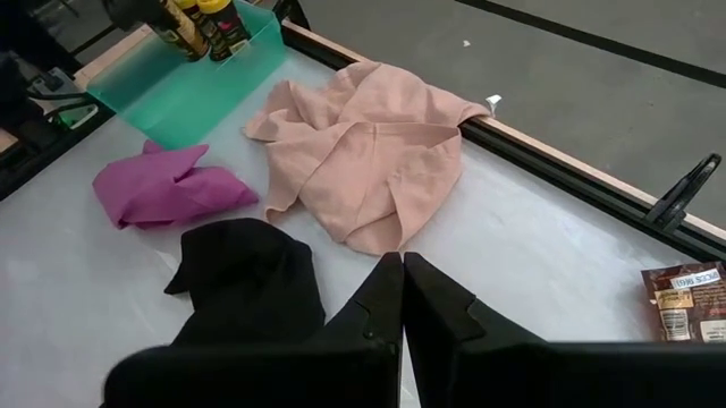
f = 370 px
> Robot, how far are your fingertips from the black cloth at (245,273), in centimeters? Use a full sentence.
The distance from the fingertips to the black cloth at (245,273) is 29.2 centimeters.
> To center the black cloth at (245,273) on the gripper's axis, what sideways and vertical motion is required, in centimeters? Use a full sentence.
Aligning the claw with the black cloth at (245,273) in the gripper frame takes 13.4 centimeters left and 13.6 centimeters down.
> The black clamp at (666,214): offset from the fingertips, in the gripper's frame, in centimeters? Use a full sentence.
The hand-frame displacement from the fingertips to the black clamp at (666,214) is 26.3 centimeters right, 7.1 centimeters down and 21.8 centimeters forward.
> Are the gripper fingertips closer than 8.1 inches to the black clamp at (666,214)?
no
